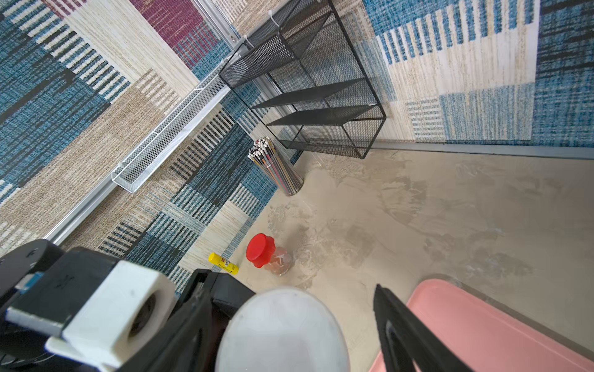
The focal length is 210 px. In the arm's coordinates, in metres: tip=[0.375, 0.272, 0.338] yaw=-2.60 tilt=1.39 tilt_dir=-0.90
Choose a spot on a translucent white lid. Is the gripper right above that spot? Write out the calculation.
Translucent white lid: at (282, 331)
Going straight down, the gripper lands at: (294, 303)
Gap right in the picture ≈ -0.002 m
Gap up in the picture ≈ -0.011 m
Picture right, in the arm's axes = (cos(yaw), sin(yaw)) = (cos(-2.60), sin(-2.60)) = (-0.857, -0.516)
Picture up, in the arm's axes = (-sin(yaw), cos(yaw)) = (0.516, -0.857)
Move = gap right × picture right + gap up × picture up = -0.002 × (-0.857, -0.516) + (-0.011) × (0.516, -0.857) = (-0.004, 0.010) m
New position = tip + move = (0.375, 0.272) + (-0.004, 0.010) = (0.371, 0.282) m
Distance to move = √((-0.004)² + 0.010²) = 0.011 m
Lined up (within 0.02 m)? 0.011 < 0.02, so yes
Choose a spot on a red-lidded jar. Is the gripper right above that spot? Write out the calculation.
Red-lidded jar: at (260, 251)
Going straight down, the gripper lands at: (294, 303)
Gap right in the picture ≈ -0.238 m
Gap up in the picture ≈ 0.233 m
Picture right, in the arm's axes = (cos(yaw), sin(yaw)) = (cos(-2.60), sin(-2.60)) = (-0.857, -0.516)
Picture up, in the arm's axes = (-sin(yaw), cos(yaw)) = (0.516, -0.857)
Move = gap right × picture right + gap up × picture up = -0.238 × (-0.857, -0.516) + 0.233 × (0.516, -0.857) = (0.324, -0.077) m
New position = tip + move = (0.375, 0.272) + (0.324, -0.077) = (0.699, 0.195) m
Distance to move = √(0.324² + (-0.077)²) = 0.333 m
Lined up (within 0.02 m)? 0.333 ≥ 0.02, so no
